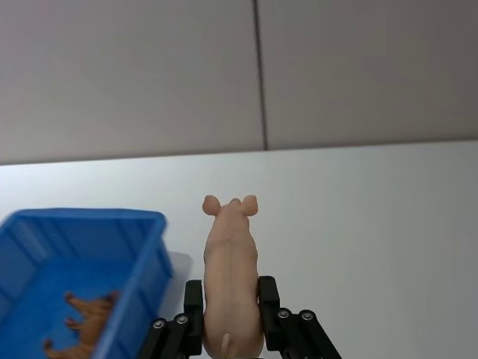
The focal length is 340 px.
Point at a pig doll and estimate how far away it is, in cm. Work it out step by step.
Location: (230, 274)
Edges: (203, 277), (257, 277)
Span in the image = 257 - 203 = 54 px
Real span: about 2.7 cm
Distance from the camera = focal length * real span / span in the image = 340 * 2.7 / 54 = 17.0 cm
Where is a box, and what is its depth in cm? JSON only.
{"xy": [1, 266], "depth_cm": 33.4}
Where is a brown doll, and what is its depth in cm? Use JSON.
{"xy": [82, 338], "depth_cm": 29.3}
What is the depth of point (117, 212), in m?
0.339
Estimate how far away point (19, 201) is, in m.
0.499
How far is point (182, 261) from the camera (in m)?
0.368
